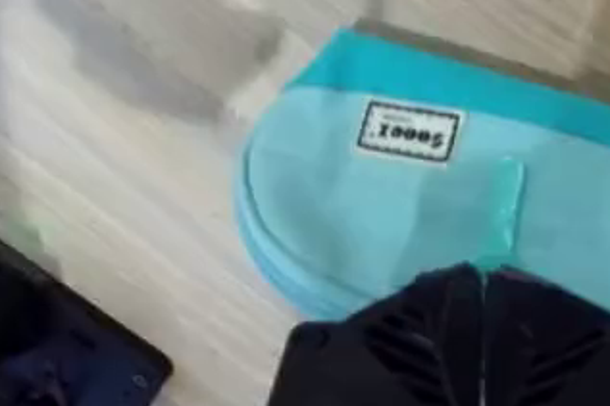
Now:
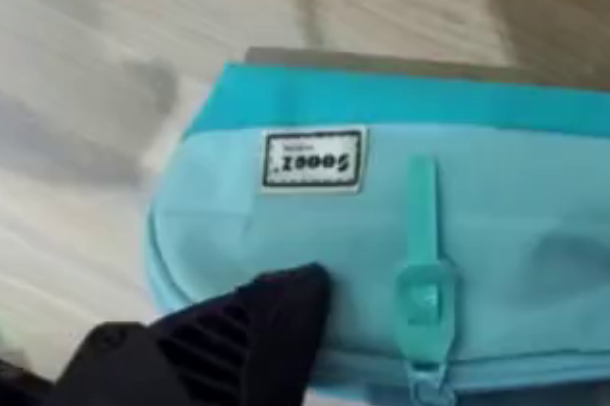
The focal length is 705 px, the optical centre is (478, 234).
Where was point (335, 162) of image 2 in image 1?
[430, 138]
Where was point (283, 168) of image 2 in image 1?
[379, 134]
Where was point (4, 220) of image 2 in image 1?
[77, 130]
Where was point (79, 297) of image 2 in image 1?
[125, 215]
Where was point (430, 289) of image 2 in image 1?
moved
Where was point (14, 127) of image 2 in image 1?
[112, 46]
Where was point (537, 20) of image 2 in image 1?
out of view
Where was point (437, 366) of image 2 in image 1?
moved
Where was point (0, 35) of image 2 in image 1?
out of view
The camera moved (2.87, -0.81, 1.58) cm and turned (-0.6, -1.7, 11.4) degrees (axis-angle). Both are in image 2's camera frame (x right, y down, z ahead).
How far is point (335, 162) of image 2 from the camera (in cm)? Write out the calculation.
In image 1: (430, 138)
Lens distortion: small
With the camera's turn undone = (430, 138) rotated by (0.6, 1.7, -11.4) degrees = (432, 140)
Disparity in x = 432 - 335 = 97 px
Pixels from centre = 432 - 478 = -46 px
Depth = (focal length · move right - pixels from centre · move ahead) / disparity = (705 · 2.87 - (-46) · 1.58) / 97 = (2023.35 - (-72.68)) / 97 = 2096.03 / 97 = 21.6 cm
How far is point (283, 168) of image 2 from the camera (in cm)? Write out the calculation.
In image 1: (379, 134)
Lens distortion: small
With the camera's turn undone = (379, 134) rotated by (0.6, 1.7, -11.4) degrees = (382, 146)
Disparity in x = 382 - 283 = 99 px
Pixels from centre = 382 - 478 = -96 px
Depth = (focal length · move right - pixels from centre · move ahead) / disparity = (705 · 2.87 - (-96) · 1.58) / 99 = (2023.35 - (-151.68)) / 99 = 2175.03 / 99 = 22.0 cm
